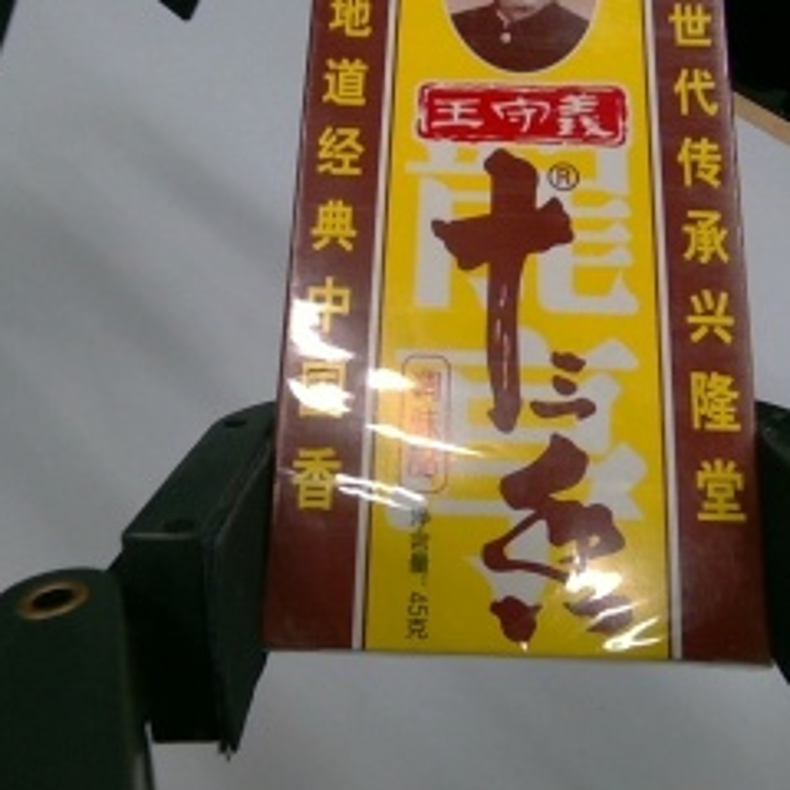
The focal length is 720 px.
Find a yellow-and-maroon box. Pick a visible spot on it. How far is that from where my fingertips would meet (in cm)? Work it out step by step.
Where the fingertips would meet: at (499, 437), depth ≈ 11.2 cm
Yellow-and-maroon box: at (518, 501), depth ≈ 7.7 cm
Ahead = object depth − fingertip depth = 7.7 − 11.2 = -3.5 cm
Right of the fingertips ≈ -0.1 cm
Down from the fingertips ≈ 0.5 cm
Total distance = √(ahead² + right² + down²) = √((-3.5)² + (-0.1)² + 0.5²) = 3.5 cm
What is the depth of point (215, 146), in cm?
32.5
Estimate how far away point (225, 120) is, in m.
0.340
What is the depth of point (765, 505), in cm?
7.6
